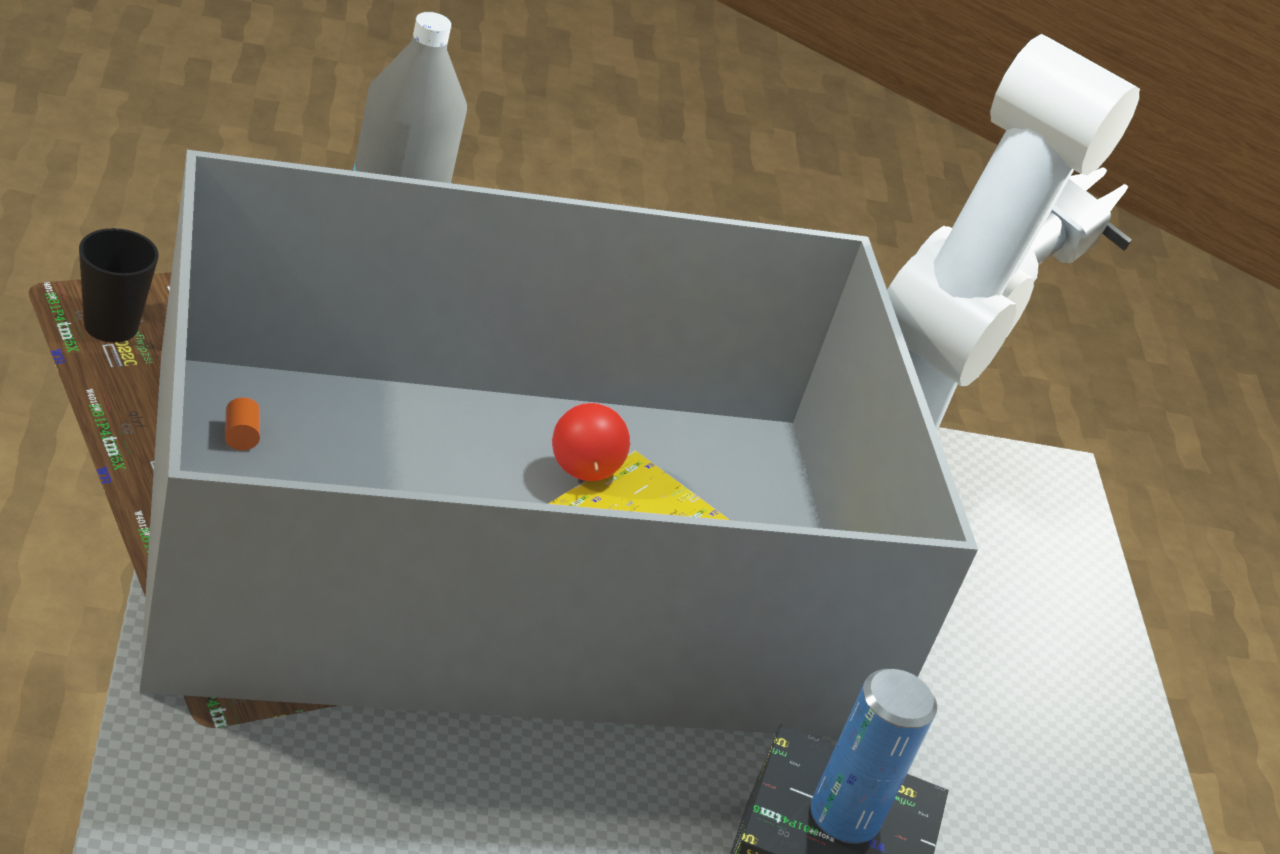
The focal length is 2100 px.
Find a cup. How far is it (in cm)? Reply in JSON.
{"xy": [115, 282], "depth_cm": 181.4}
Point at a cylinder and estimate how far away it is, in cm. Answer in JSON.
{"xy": [242, 424], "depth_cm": 177.9}
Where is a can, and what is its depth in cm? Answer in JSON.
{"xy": [873, 755], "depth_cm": 144.3}
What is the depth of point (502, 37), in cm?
431.9
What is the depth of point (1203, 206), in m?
4.303
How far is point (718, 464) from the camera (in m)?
1.938
